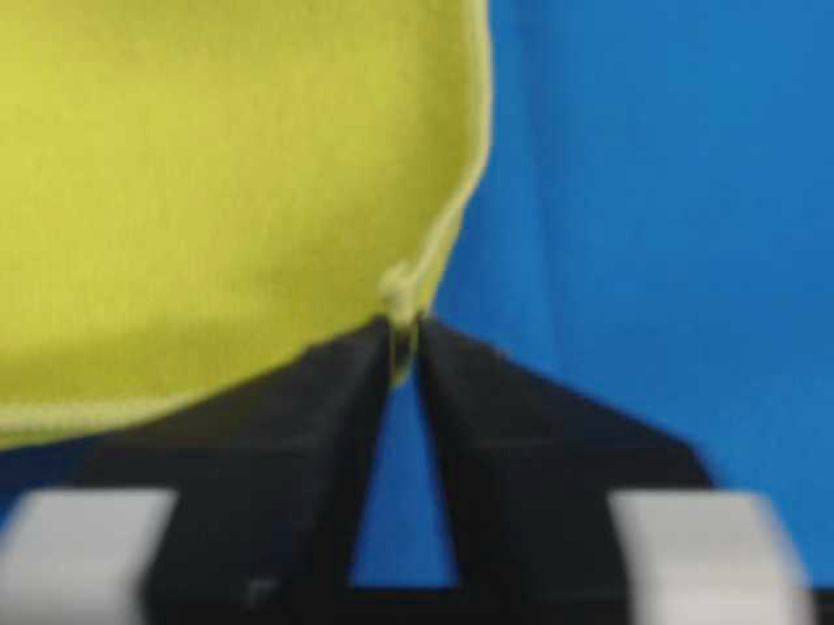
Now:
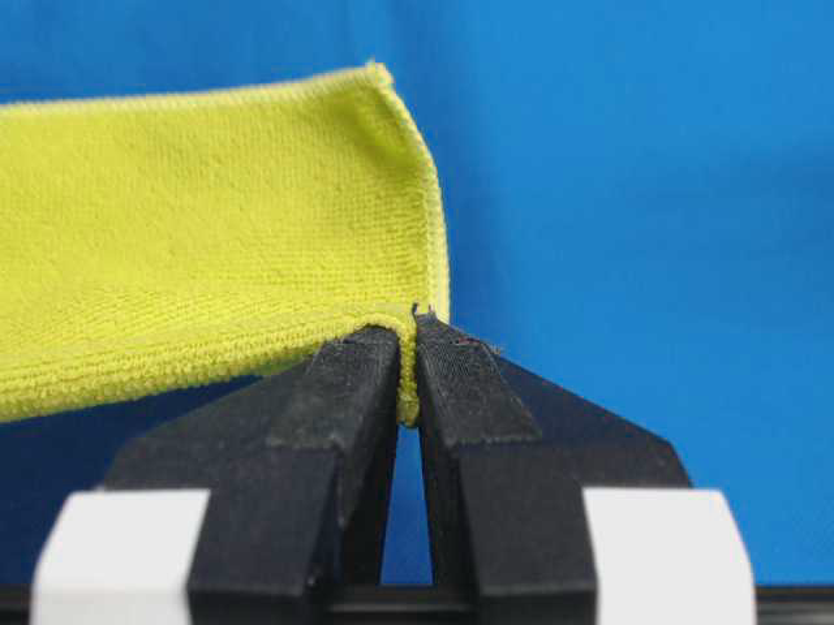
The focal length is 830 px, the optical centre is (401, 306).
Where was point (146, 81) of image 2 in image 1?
out of view
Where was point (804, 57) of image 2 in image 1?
out of view
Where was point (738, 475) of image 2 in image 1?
out of view
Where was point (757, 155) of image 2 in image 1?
out of view
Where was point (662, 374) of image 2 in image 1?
out of view
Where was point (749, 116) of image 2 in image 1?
out of view
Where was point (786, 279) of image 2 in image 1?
out of view
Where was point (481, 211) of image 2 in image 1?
out of view
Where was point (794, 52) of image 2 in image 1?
out of view
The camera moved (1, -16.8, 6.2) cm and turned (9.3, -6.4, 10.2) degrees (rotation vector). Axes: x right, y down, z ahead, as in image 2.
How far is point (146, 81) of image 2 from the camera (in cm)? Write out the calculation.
Same point in image 1: out of view, so can't triangulate
Depth ≈ 21.7 cm
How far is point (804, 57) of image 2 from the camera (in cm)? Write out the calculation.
Same point in image 1: out of view, so can't triangulate
Depth ≈ 20.8 cm
